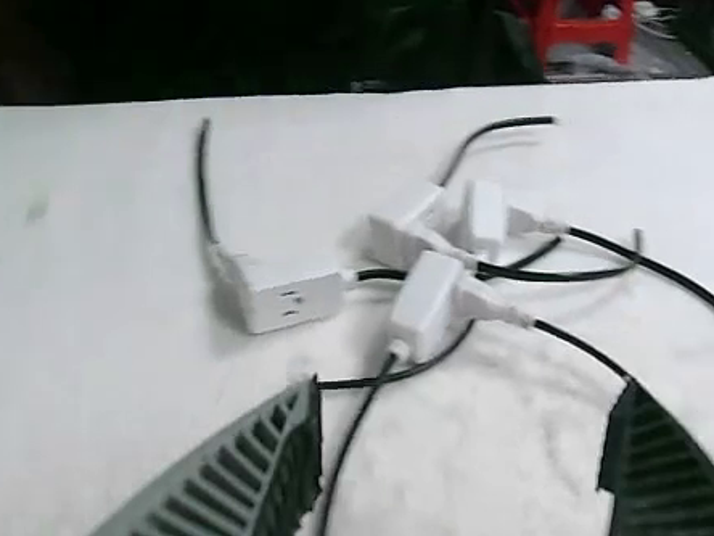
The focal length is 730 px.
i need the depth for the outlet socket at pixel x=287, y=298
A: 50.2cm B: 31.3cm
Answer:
B
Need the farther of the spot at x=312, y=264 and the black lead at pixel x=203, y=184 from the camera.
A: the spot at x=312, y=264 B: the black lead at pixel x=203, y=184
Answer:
B
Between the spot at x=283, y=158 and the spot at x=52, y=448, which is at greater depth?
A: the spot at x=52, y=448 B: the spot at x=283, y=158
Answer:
B
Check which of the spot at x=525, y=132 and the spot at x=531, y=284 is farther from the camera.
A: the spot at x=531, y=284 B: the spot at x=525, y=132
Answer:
B
